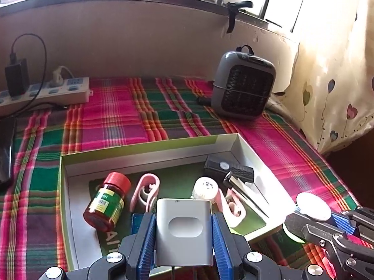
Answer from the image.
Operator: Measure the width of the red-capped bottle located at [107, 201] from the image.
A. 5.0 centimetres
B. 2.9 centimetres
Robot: B
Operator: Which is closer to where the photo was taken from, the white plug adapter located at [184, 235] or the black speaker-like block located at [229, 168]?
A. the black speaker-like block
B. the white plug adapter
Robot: B
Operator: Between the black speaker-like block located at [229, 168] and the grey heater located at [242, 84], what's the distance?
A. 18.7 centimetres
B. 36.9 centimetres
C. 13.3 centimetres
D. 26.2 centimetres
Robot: A
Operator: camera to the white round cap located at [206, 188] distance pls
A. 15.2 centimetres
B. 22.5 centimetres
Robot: B
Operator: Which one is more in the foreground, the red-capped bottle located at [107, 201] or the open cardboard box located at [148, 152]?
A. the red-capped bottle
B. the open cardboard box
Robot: A
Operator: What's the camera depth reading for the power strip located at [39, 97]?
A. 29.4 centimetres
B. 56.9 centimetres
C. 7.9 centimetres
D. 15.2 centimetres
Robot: A
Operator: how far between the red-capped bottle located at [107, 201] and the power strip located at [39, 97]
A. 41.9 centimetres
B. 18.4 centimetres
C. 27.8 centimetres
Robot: C
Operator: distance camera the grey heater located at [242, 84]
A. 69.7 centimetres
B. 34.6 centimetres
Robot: B
